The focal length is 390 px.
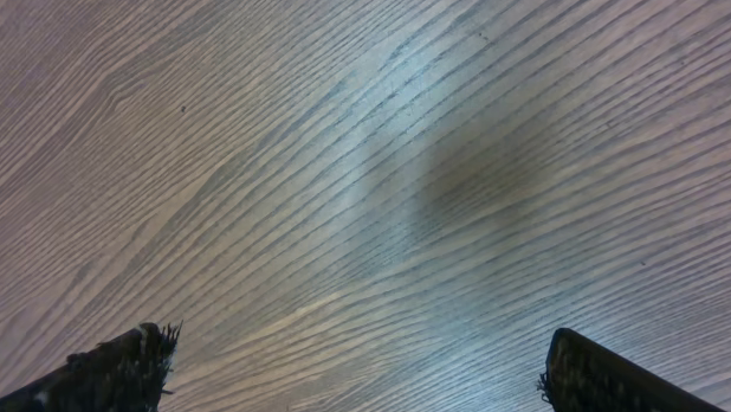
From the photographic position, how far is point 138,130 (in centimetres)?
28.3

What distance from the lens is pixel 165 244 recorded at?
29.9cm

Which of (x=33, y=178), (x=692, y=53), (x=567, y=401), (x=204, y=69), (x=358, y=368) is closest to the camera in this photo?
(x=567, y=401)

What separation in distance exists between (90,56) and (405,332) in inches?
12.02

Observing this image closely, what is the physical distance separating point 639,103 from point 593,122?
26mm

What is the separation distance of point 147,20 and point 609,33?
296 millimetres

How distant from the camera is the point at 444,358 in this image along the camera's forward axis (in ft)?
0.901

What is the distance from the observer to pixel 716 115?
21.3cm

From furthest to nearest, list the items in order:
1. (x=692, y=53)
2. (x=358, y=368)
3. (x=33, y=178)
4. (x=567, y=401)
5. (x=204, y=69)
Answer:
1. (x=33, y=178)
2. (x=358, y=368)
3. (x=204, y=69)
4. (x=692, y=53)
5. (x=567, y=401)

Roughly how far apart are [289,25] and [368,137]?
0.291 feet

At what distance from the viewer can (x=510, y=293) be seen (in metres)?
0.256

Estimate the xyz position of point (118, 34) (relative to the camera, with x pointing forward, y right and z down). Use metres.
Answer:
(0.270, -0.176, -0.122)

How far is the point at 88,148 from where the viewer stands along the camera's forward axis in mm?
295

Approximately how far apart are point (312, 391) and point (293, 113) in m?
0.213

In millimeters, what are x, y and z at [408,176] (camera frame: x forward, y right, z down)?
(253, 28, -19)

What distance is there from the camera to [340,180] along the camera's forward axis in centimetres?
26.2

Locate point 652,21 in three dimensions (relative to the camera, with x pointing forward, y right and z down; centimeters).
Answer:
(21.0, 15.8, -10.1)

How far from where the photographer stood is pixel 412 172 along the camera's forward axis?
25.2cm

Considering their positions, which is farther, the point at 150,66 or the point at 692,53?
the point at 150,66

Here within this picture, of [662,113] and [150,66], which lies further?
[150,66]

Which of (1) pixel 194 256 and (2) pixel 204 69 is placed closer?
(2) pixel 204 69

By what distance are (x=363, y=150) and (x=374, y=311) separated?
4.54 inches

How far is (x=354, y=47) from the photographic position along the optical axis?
0.242m
